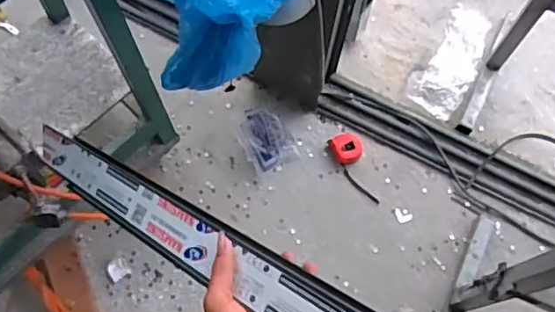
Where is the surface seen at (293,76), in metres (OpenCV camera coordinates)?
(0.040, -0.203, 1.492)

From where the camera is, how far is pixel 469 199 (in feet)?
4.804

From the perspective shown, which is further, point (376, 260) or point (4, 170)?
point (376, 260)

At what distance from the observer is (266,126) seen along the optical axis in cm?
145.3

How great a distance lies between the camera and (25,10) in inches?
62.99

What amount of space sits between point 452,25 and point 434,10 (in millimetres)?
67

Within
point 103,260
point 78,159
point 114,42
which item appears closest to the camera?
point 78,159

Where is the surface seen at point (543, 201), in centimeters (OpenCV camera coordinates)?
(65.8, 11.3, 146.3)

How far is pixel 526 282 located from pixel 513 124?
0.661 metres

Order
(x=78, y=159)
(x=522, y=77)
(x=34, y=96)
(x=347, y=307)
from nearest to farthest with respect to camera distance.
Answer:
(x=347, y=307), (x=78, y=159), (x=34, y=96), (x=522, y=77)

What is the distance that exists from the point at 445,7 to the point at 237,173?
0.773 meters

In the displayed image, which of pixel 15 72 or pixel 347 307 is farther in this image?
pixel 15 72

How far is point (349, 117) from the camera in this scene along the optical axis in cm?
154.4

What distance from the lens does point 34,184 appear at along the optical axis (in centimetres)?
112.8

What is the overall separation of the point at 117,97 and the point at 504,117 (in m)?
1.001

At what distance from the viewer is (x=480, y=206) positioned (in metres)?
1.459

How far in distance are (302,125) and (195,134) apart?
0.276 meters

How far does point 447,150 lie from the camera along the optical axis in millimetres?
1497

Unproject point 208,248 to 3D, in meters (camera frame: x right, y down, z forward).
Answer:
(-0.068, 0.092, 0.582)

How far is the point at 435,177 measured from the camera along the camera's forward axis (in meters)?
1.473

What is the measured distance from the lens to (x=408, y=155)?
150.4 centimetres

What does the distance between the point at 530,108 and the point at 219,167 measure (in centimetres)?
84.6

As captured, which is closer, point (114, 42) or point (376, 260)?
point (114, 42)
